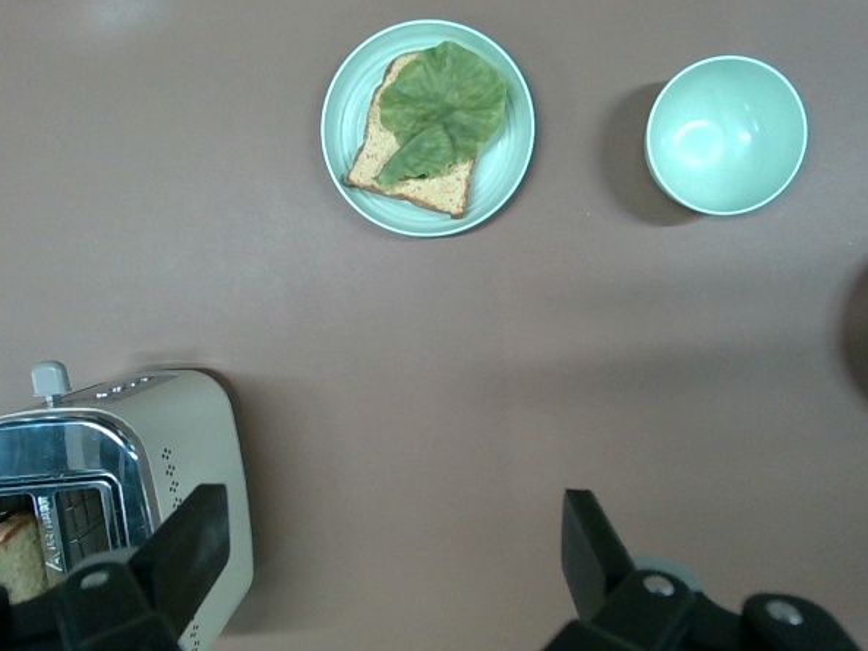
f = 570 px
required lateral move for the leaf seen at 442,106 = right
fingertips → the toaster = 33.8 centimetres
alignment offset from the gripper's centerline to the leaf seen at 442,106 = 2.0 centimetres to the right; 21.6 centimetres up
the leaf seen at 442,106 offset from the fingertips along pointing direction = 38.4 centimetres
